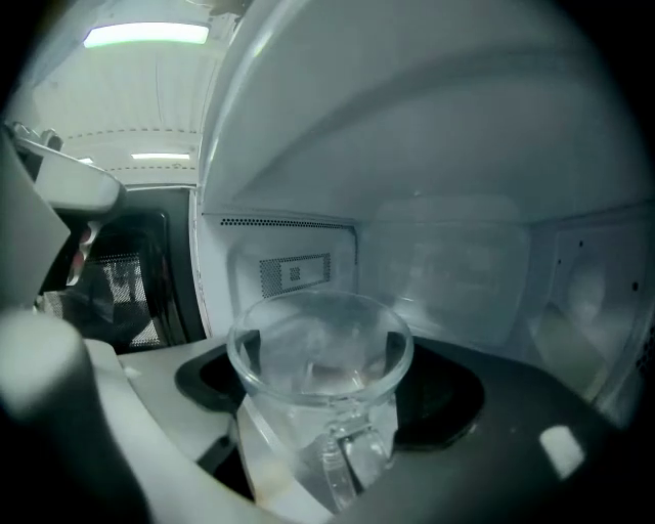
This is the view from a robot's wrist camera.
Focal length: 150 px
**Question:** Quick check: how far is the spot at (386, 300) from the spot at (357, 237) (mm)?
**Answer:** around 132 mm

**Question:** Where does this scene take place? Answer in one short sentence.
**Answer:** It is inside what looks like a microwave with a pale interior.

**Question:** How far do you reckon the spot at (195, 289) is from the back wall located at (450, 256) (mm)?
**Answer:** around 316 mm

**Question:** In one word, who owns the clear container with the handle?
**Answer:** Unknown

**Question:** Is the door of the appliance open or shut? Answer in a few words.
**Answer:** It is open.

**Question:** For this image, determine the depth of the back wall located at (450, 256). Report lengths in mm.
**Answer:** around 184 mm

